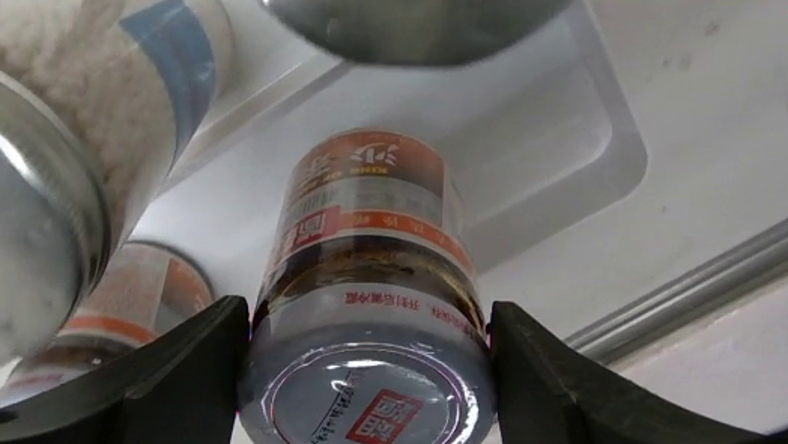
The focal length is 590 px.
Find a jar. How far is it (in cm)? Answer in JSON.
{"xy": [366, 386], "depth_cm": 12.8}
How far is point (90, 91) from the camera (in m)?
0.115
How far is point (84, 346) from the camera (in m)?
0.205
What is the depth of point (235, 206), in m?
0.260
